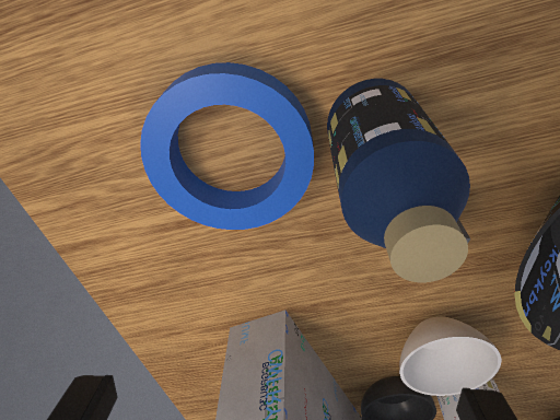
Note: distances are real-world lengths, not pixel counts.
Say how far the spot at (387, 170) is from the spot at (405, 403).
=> 0.38 m.
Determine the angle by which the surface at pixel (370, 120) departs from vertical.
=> 0 degrees.
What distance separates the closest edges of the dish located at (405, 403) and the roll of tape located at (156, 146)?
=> 0.24 m.
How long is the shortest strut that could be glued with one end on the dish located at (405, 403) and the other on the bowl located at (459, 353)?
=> 0.02 m.
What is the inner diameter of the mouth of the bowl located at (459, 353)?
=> 0.08 m.
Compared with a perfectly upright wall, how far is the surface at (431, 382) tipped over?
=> 20 degrees.
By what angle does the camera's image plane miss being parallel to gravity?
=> 56 degrees.
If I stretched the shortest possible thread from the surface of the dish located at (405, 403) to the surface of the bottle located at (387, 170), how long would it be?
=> 0.25 m.
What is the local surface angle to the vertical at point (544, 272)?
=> 41 degrees.
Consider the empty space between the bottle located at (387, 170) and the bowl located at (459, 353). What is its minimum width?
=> 0.16 m.
